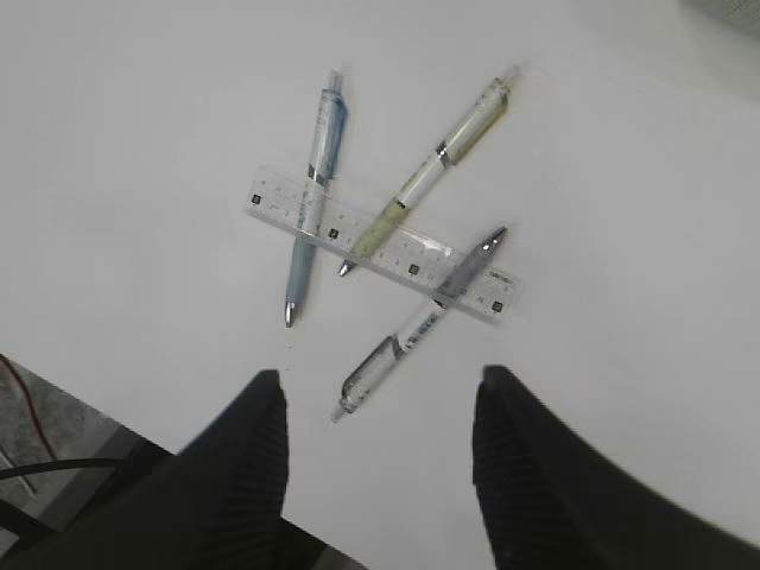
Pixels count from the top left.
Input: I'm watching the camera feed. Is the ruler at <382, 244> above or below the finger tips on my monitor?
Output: Above.
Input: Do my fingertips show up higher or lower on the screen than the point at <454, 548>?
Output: Higher.
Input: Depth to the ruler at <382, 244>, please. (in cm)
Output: Around 33.1 centimetres.
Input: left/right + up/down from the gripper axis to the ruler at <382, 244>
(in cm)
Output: 0.7 centimetres right, then 5.4 centimetres down.
